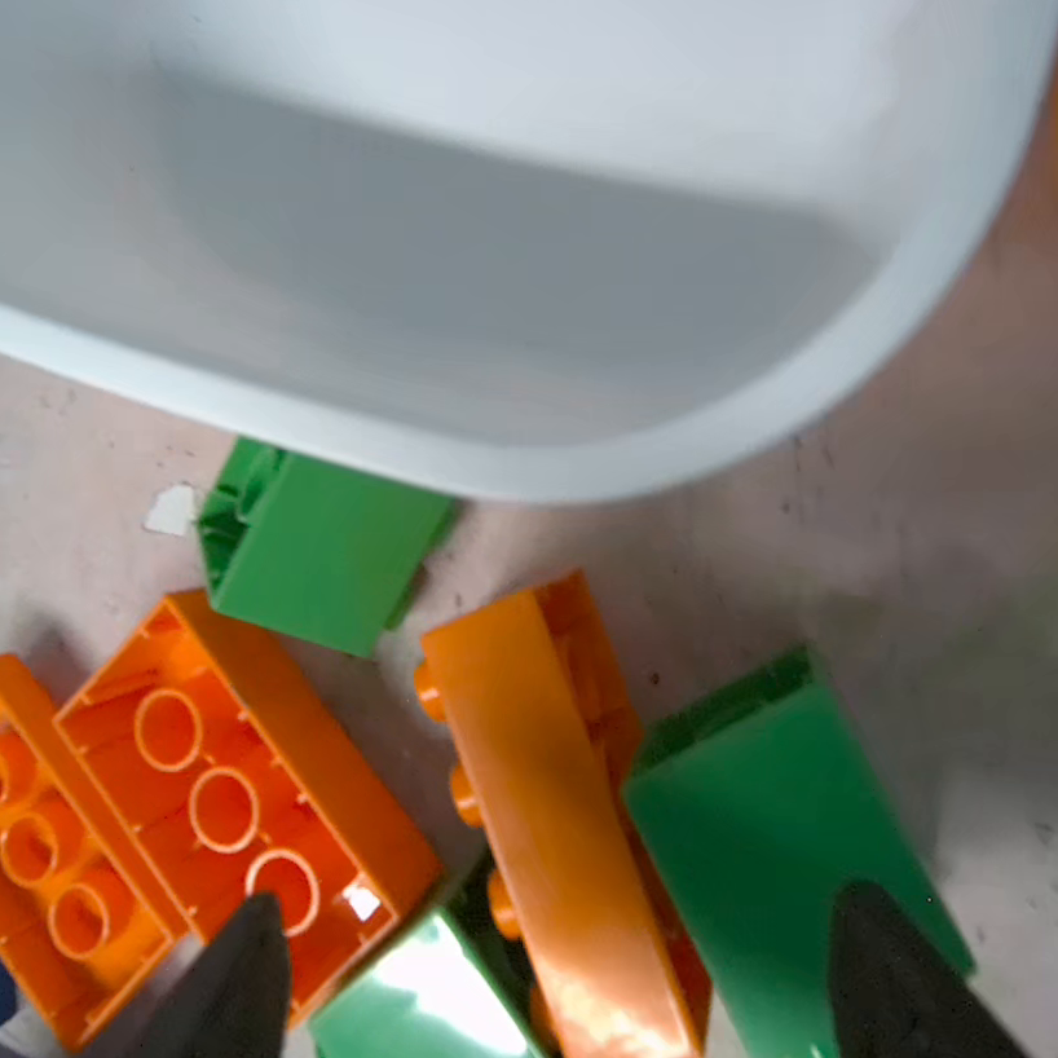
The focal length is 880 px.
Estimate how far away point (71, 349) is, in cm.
10.3
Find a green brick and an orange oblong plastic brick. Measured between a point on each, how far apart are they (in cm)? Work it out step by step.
Green brick: at (755, 799), depth ≈ 11.6 cm
Orange oblong plastic brick: at (14, 821), depth ≈ 16.8 cm
Gap across the image ≈ 13.2 cm
Depth gap = 16.8 - 11.6 = 5.2 cm
Total distance = sqrt(gap across the image^2 + depth gap^2) = sqrt(13.2^2 + 5.2^2) = 14.2 cm
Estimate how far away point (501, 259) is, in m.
0.16
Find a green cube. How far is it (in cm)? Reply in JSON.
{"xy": [428, 1048], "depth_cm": 12.7}
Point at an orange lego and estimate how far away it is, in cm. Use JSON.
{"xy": [515, 680], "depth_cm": 12.5}
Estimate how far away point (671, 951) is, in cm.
12.4
